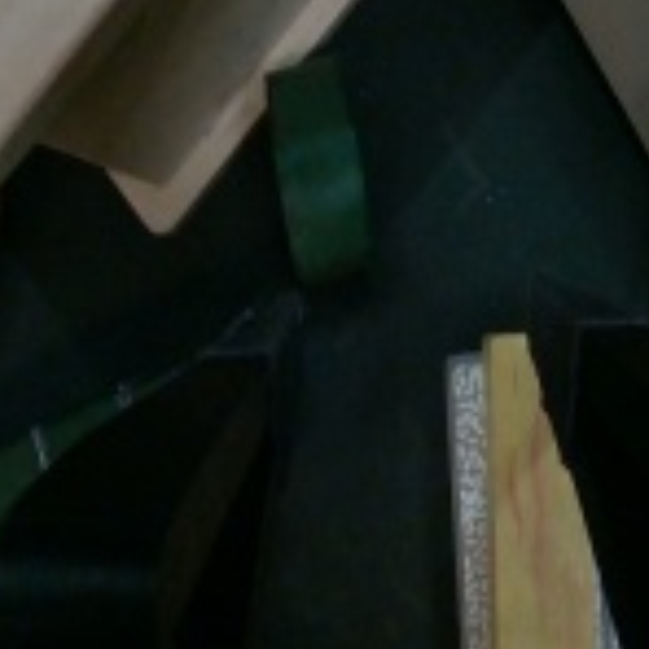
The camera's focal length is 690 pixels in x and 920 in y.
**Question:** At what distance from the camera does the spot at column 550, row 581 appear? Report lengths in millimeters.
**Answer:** The depth is 164 millimeters.

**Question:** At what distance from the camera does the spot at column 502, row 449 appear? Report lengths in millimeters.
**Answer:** The depth is 164 millimeters.

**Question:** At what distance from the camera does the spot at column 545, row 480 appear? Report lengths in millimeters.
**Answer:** The depth is 163 millimeters.

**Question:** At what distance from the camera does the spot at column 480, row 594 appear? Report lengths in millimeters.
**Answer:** The depth is 173 millimeters.

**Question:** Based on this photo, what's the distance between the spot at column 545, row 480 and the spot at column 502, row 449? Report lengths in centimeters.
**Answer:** Estimated: 1.2 centimeters.

